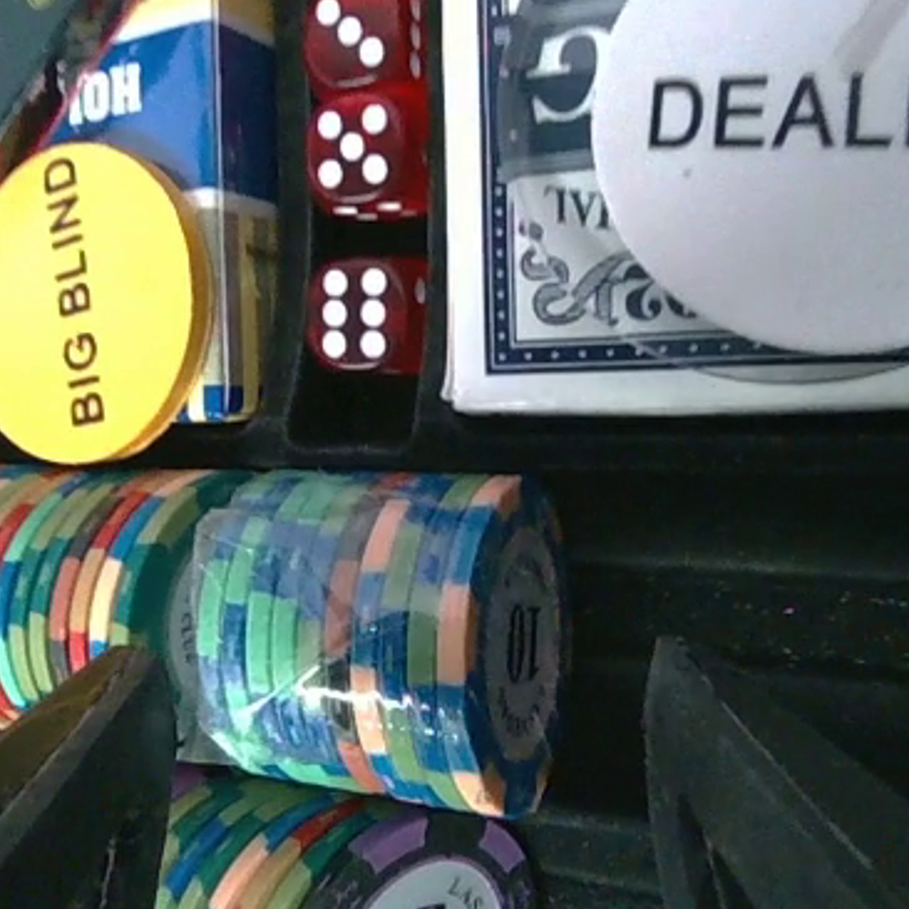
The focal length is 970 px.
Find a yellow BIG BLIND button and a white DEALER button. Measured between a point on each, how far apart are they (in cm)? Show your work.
Yellow BIG BLIND button: pixel (85, 309), depth ≈ 14.0 cm
White DEALER button: pixel (880, 73), depth ≈ 8.8 cm
Offset in the image plane ≈ 9.1 cm
Depth offset = 14.0 - 8.8 = 5.2 cm
Distance = sqrt(offset in the image plane^2 + depth offset^2) = sqrt(9.1^2 + 5.2^2) = 10.5 cm
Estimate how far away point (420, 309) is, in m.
0.133
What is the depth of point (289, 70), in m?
0.144
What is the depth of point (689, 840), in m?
0.087
